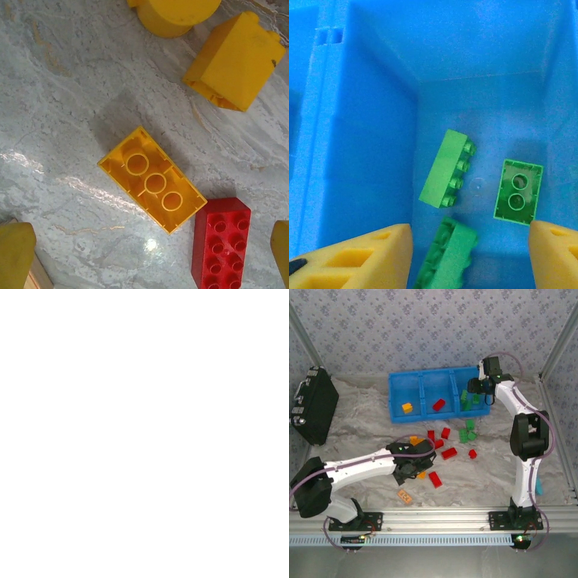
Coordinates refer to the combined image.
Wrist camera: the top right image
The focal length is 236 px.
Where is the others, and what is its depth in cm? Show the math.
Position in the image: (449, 169)
Opposite edges: (434, 206), (463, 134)
Span in the image = √((463 − 434)² + (206 − 134)²) = 78 px
Actual span ≈ 6.3 cm
Distance = focal length × actual span / span in the image = 236 × 6.3 / 78 = 19.1 cm
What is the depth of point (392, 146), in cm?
19.8
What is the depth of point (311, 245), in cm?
11.8
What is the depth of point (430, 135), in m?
0.236
